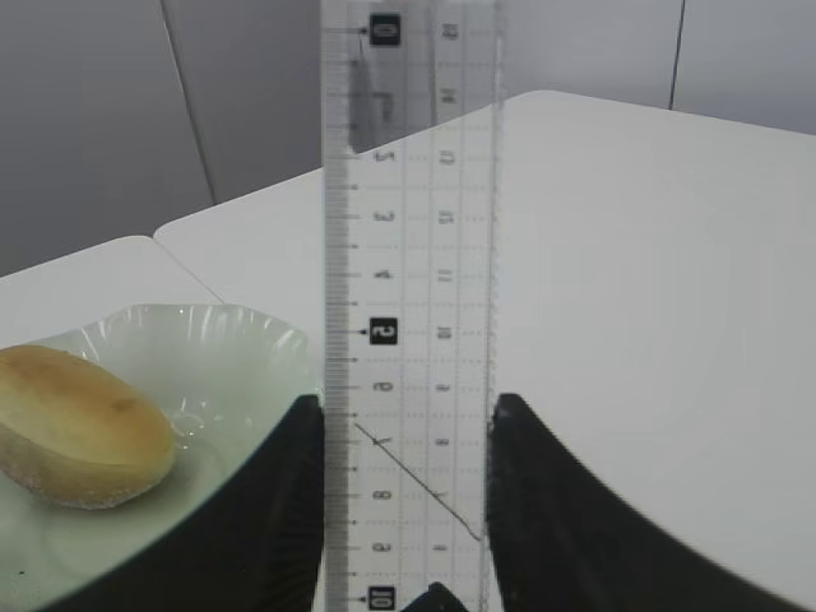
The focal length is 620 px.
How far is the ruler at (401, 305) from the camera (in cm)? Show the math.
Physical span ≈ 2.8 cm
Edges: (325, 305), (491, 305)
Span in pixels = 491 − 325 = 166 px
Distance = focal length × physical span / span in pixels = 620 × 2.8 / 166 = 10.5 cm
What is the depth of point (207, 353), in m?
0.388
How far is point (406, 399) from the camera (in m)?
0.108
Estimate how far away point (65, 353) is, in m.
0.347
